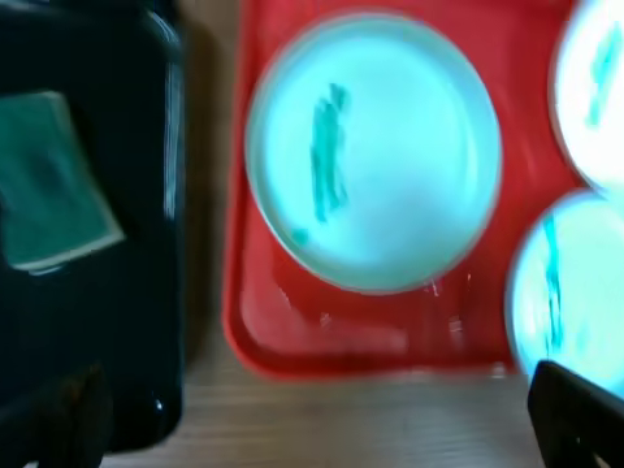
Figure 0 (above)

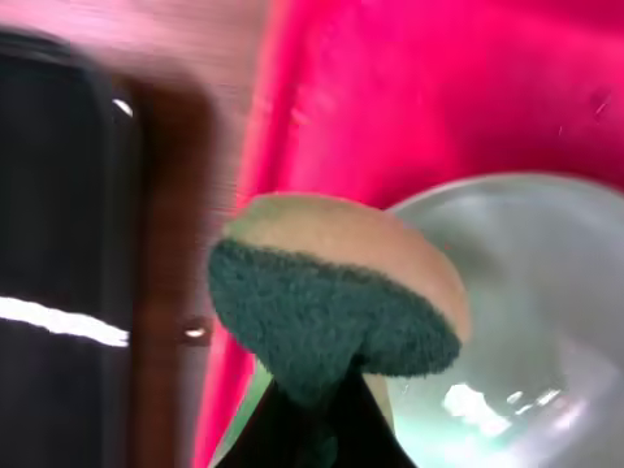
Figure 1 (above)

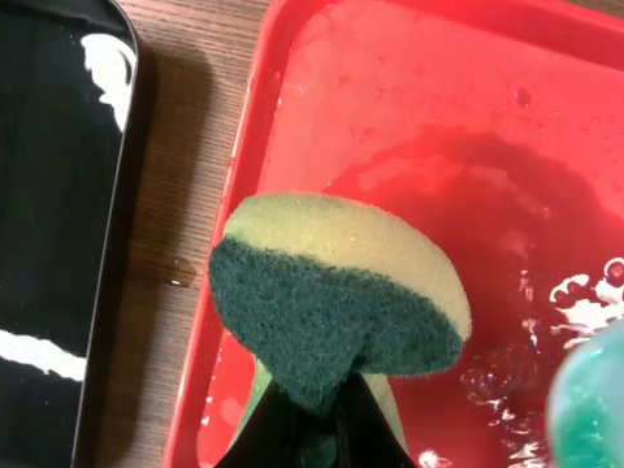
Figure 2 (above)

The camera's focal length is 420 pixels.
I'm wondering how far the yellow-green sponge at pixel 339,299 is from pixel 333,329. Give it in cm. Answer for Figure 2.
0.5 cm
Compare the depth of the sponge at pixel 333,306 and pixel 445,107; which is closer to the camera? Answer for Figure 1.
the sponge at pixel 333,306
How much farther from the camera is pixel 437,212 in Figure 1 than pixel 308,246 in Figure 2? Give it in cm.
10.0 cm
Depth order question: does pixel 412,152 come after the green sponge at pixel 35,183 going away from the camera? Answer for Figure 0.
yes
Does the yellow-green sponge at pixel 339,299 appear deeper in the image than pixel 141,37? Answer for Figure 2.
no
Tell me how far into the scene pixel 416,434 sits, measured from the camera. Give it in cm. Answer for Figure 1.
19.9 cm
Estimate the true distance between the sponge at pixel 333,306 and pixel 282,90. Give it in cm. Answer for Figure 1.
10.6 cm
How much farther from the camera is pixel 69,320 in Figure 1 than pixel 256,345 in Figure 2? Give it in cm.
11.1 cm
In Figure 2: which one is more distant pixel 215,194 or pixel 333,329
pixel 215,194
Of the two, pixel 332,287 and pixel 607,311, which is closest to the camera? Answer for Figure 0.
pixel 332,287
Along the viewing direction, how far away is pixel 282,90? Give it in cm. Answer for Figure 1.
15.4 cm
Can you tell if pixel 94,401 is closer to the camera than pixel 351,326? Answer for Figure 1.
no
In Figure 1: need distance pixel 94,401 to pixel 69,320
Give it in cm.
4.3 cm
